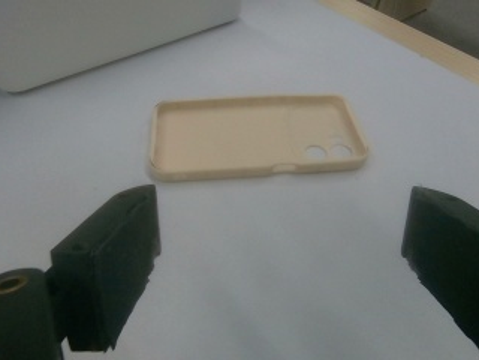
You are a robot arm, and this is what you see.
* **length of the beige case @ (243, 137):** 17.0 cm
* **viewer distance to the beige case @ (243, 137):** 26.7 cm
